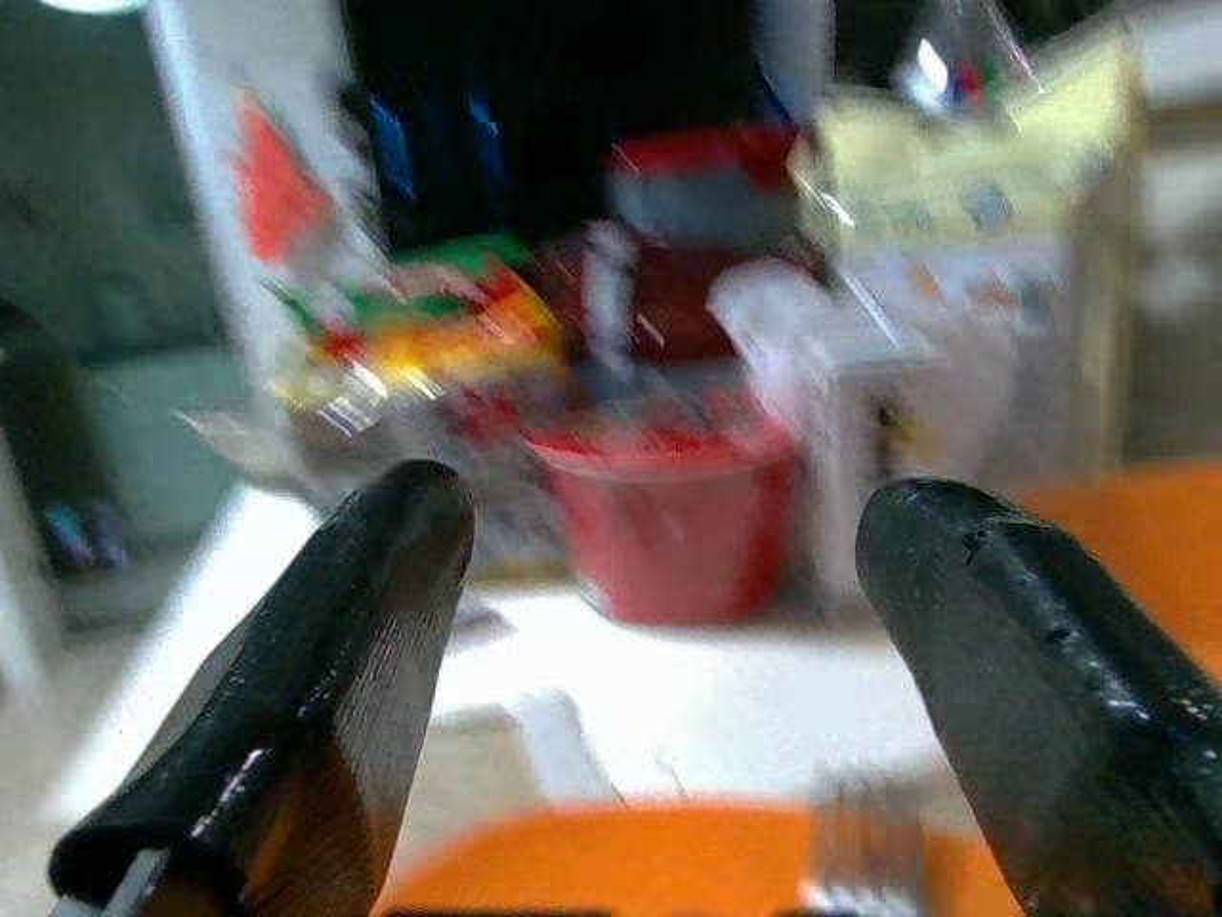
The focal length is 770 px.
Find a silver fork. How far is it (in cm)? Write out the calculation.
Location: (867, 870)
Edges: (814, 846), (921, 846)
Apparent size = 921 − 814 = 107 px
Real size ≈ 2.8 cm
Distance from the camera = focal length × real size ÷ apparent size = 770 × 2.8 ÷ 107 = 20.1 cm
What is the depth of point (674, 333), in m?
0.418
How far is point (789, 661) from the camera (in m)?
0.311
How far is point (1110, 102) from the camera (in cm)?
34.0
